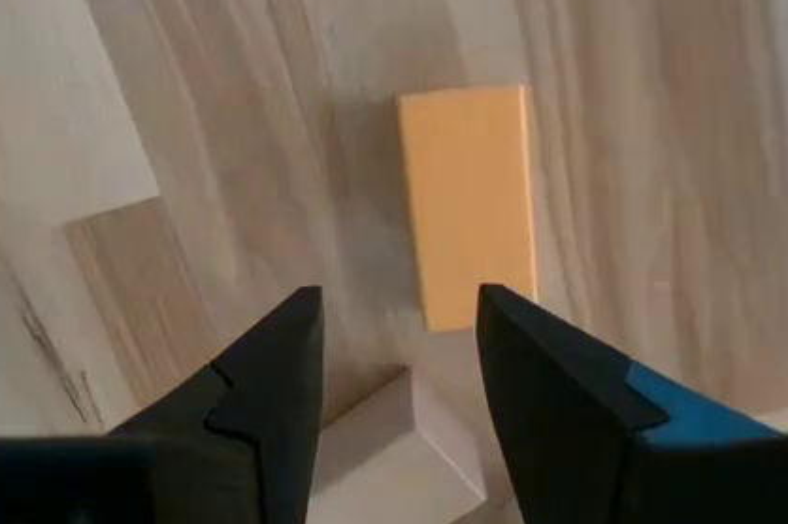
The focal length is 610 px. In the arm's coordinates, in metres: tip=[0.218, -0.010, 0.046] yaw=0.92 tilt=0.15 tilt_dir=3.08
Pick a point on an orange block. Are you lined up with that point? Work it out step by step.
Orange block: at (466, 204)
Spot straight below the gripper: (405, 236)
Offset right in the picture ≈ 0.016 m
Offset up in the picture ≈ 0.009 m
Picture right, in the arm's axes = (cos(yaw), sin(yaw)) = (cos(0.92), sin(0.92)) = (0.606, 0.796)
Picture up, in the arm's axes = (-sin(yaw), cos(yaw)) = (-0.796, 0.606)
Move = offset right * picture right + offset up * picture up = 0.016 * (0.606, 0.796) + 0.009 * (-0.796, 0.606) = (0.003, 0.018) m
Target = tip + move = (0.218, -0.010) + (0.003, 0.018) = (0.221, 0.008) m
Distance to move = sqrt(0.003^2 + 0.018^2) = 0.018 m
Lined up (within 0.02 m)? 0.018 < 0.02, so yes
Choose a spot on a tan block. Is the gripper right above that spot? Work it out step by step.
Tan block: at (383, 440)
Spot straight below the gripper: (405, 236)
Offset right in the picture ≈ -0.004 m
Offset up in the picture ≈ -0.053 m
Picture right, in the arm's axes = (cos(yaw), sin(yaw)) = (cos(0.92), sin(0.92)) = (0.606, 0.796)
Picture up, in the arm's axes = (-sin(yaw), cos(yaw)) = (-0.796, 0.606)
Move = offset right * picture right + offset up * picture up = -0.004 * (0.606, 0.796) + (-0.053) * (-0.796, 0.606) = (0.040, -0.035) m
Target = tip + move = (0.218, -0.010) + (0.040, -0.035) = (0.258, -0.045) m
Distance to move = sqrt(0.040^2 + (-0.035)^2) = 0.053 m
Lined up (within 0.02 m)? 0.053 >= 0.02, so no
